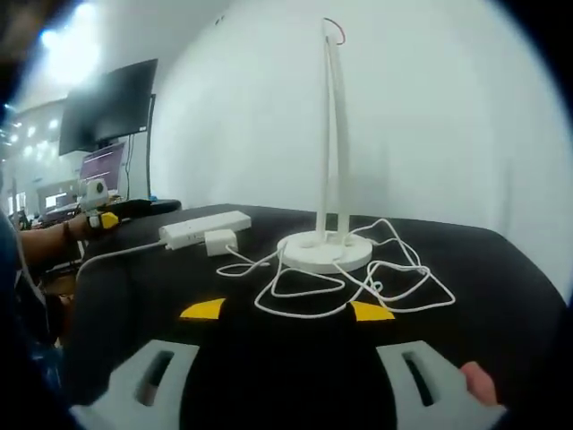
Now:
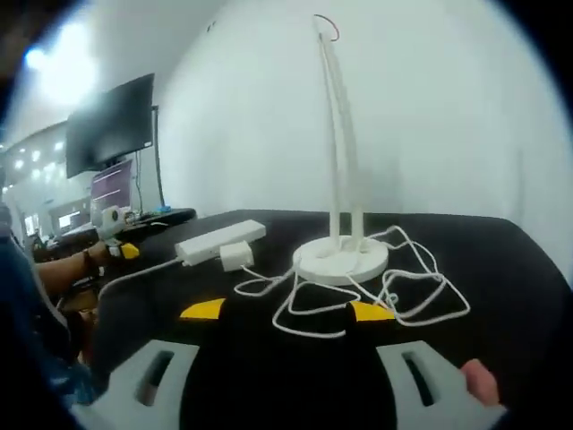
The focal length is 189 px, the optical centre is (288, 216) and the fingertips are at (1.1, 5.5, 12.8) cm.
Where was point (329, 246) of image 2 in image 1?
[315, 239]
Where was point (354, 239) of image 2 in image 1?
[340, 234]
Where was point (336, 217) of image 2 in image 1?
[322, 209]
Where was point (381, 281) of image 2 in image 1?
[366, 270]
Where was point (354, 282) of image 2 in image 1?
[340, 270]
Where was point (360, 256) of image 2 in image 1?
[345, 249]
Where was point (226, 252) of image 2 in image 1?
[210, 237]
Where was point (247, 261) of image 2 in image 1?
[232, 245]
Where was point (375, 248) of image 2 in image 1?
[360, 243]
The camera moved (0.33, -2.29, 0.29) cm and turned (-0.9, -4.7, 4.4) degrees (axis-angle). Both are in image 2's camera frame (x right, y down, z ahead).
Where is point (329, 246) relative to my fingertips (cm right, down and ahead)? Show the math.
Match in image 1: (315, 239)
Lens distortion: too large to triangulate
Estimated depth ~ 30.2 cm
Right of the camera ~ 6.8 cm
Down from the camera ~ 4.9 cm
From the fingertips = (right, down, depth) - fingertips = (6.8, 4.9, 30.2) - (1.1, 5.5, 12.8) = (5.7, -0.6, 17.4) cm
Would closing now pinch that exact spot? no
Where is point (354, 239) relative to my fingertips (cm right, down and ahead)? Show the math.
Match in image 1: (340, 234)
Lens distortion: too large to triangulate
Estimated depth ~ 27.5 cm
Right of the camera ~ 10.2 cm
Down from the camera ~ 3.5 cm
From the fingertips = (right, down, depth) - fingertips = (10.2, 3.5, 27.5) - (1.1, 5.5, 12.8) = (9.1, -2.0, 14.7) cm
Would closing now pinch that exact spot? no
